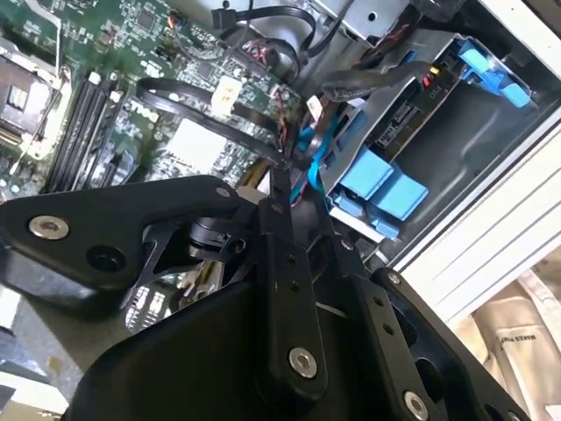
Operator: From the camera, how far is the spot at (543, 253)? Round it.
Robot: 44 cm
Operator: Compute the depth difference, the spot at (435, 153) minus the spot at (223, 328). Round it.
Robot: 18 cm
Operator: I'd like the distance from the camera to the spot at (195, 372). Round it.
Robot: 6 cm
